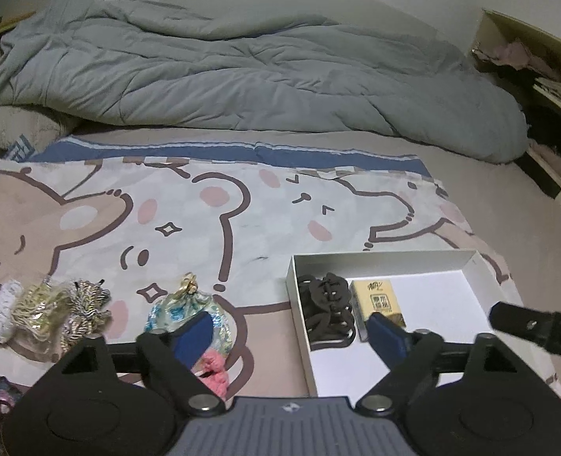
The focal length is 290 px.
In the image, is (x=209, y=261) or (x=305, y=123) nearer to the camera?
(x=209, y=261)

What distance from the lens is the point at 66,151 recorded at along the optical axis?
1.446 ft

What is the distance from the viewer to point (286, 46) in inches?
31.37

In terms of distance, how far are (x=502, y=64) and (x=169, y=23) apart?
1.35m

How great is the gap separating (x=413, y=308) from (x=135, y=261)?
1.232 ft

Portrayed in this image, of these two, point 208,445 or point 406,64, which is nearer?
point 208,445

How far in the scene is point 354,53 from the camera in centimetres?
84.6

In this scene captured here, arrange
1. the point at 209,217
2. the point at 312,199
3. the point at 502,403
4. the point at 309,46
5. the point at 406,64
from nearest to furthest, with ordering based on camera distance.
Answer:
the point at 502,403 → the point at 209,217 → the point at 312,199 → the point at 309,46 → the point at 406,64

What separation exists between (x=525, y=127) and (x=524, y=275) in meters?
0.76

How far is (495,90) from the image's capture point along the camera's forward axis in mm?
858

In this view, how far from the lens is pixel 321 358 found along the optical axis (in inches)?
11.75

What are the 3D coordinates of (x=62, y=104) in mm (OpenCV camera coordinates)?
(-486, -284, 477)

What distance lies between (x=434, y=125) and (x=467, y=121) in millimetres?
186

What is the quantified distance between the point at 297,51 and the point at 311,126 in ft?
1.02

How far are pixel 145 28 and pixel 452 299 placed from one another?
1.02 m

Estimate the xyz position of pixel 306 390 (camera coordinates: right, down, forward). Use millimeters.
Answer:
(26, 166, 267)

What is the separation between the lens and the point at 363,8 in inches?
36.26

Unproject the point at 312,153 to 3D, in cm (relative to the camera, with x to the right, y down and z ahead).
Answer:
(6.7, -16.1, 61.5)

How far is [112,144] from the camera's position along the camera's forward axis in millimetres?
529

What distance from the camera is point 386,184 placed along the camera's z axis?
0.56 m

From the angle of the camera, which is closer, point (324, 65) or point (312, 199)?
point (312, 199)

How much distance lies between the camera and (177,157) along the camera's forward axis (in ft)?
1.59

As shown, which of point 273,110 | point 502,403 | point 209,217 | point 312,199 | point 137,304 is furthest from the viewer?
point 273,110
